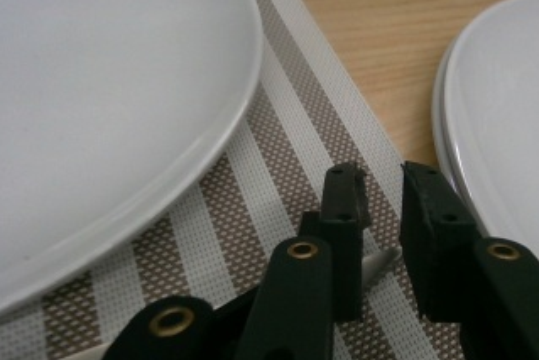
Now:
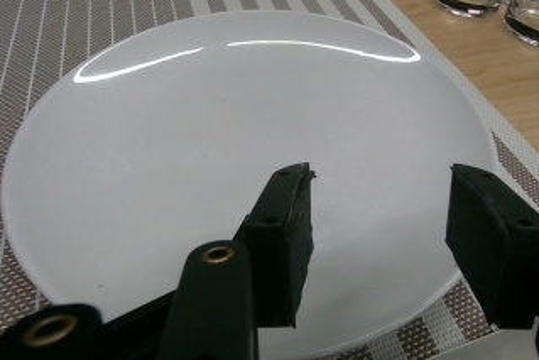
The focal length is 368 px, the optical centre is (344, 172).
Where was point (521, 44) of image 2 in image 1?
out of view
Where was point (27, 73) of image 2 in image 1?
out of view
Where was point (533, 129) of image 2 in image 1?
[356, 50]
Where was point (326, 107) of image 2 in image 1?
[63, 14]
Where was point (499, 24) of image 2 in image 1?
out of view
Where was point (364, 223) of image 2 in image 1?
[48, 170]
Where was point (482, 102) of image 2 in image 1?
[301, 15]
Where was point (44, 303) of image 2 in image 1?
out of view
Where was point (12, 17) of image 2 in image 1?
out of view
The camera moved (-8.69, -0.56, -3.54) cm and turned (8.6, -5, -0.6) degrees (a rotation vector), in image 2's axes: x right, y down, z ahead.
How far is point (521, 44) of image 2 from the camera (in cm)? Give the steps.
Same point in image 1: out of view, so can't triangulate
Depth by eye ≈ 27.2 cm
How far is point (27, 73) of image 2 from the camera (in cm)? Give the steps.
Same point in image 1: out of view, so can't triangulate
Depth by eye ≈ 19.4 cm
